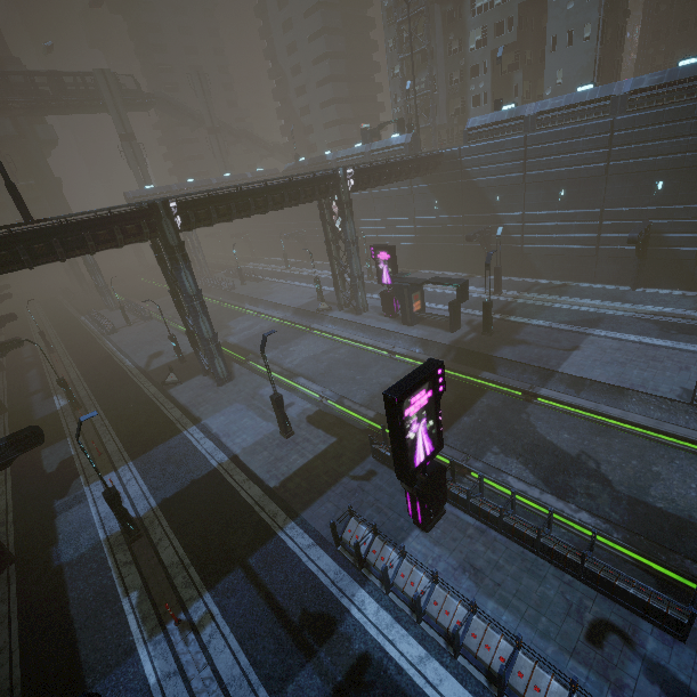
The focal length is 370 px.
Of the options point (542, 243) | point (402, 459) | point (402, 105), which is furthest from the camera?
point (402, 105)

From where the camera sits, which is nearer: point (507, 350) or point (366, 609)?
point (366, 609)

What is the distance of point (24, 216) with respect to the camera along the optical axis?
1895 centimetres

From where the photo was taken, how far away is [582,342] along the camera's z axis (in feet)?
72.8

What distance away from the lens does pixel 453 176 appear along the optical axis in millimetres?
34958

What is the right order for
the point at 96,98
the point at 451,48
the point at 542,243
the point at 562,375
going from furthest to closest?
the point at 96,98 > the point at 451,48 > the point at 542,243 > the point at 562,375

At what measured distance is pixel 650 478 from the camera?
14371 millimetres

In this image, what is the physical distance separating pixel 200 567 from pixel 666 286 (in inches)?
1350

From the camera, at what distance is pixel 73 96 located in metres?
51.9

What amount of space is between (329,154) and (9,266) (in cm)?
3883

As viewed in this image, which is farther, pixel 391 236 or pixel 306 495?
pixel 391 236

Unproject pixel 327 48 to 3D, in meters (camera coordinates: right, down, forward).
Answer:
(-3.13, -46.40, 56.26)

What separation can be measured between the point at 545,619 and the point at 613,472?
7785mm

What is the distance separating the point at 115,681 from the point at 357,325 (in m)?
25.0

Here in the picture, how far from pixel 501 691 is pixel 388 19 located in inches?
2529

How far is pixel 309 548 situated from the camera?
43.1ft

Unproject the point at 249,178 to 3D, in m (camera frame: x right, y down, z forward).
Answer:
(-15.61, -26.85, 57.73)

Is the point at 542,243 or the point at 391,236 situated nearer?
the point at 542,243

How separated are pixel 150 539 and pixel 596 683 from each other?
15.2m

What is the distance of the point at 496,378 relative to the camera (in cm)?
2109

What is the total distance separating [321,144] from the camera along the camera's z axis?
2572 inches

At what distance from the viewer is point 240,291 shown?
158ft

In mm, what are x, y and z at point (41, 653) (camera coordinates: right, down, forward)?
(-9570, 9507, 11590)
